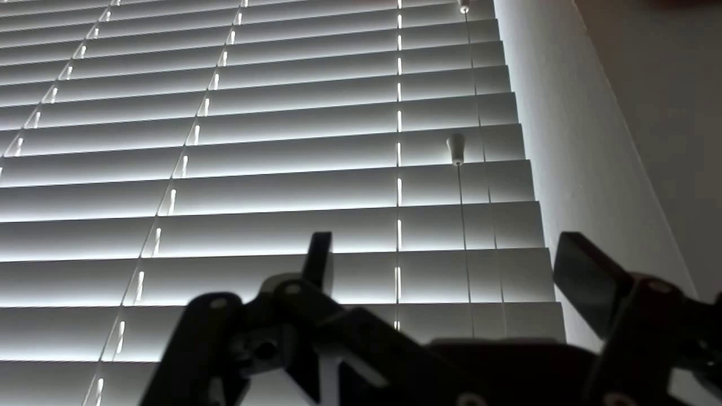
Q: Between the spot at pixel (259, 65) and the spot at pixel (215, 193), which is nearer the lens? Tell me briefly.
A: The spot at pixel (215, 193), it seems.
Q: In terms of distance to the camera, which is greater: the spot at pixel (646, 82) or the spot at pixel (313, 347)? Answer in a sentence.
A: The spot at pixel (646, 82) is farther.
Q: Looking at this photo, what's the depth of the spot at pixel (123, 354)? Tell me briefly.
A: Close to 37.2 cm.
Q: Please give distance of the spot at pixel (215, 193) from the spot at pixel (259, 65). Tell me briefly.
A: About 18.2 cm.
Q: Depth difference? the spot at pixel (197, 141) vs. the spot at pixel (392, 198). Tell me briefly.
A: 6.3 cm more distance.
